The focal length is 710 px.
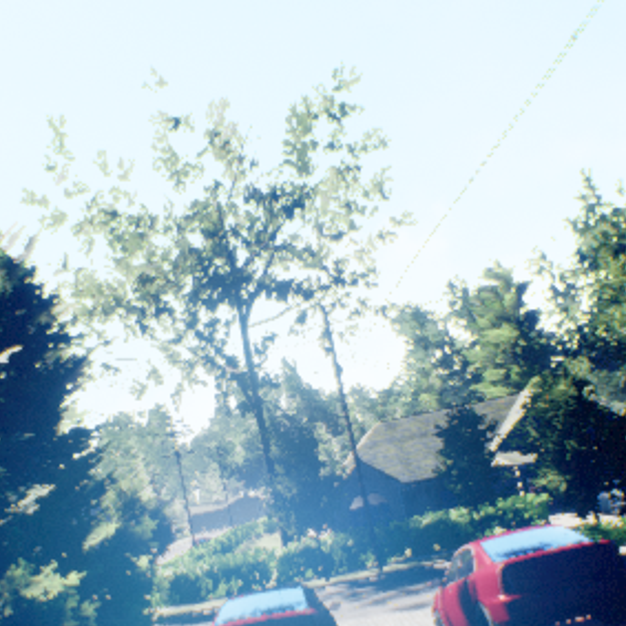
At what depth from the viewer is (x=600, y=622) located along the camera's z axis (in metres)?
10.1

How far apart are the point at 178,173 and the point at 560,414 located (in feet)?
61.2

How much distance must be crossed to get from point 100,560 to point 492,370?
226 ft

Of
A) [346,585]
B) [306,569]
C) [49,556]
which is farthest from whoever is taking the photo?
[306,569]

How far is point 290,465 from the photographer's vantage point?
30.6 metres

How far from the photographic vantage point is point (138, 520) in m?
29.7

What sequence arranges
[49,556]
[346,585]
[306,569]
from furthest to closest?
[306,569]
[346,585]
[49,556]

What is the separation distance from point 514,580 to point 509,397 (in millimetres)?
42072

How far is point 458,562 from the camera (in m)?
11.2

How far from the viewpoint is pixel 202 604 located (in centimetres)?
2977

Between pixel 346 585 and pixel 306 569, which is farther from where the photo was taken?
pixel 306 569

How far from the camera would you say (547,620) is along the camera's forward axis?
885 centimetres

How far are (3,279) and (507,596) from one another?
1319cm

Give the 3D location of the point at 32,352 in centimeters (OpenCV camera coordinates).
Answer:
(-700, 105, 1718)

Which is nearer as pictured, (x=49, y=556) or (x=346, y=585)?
(x=49, y=556)

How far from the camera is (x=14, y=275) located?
17.8 m

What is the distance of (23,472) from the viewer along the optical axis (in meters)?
16.5

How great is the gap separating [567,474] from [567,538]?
11.4 meters

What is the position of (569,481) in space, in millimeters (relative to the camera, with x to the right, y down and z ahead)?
(7497, 5063, 20862)

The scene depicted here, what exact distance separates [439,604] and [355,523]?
101 ft

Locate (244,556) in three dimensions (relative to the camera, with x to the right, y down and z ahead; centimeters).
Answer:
(-329, 1168, 3219)

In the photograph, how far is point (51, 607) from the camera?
1035 centimetres
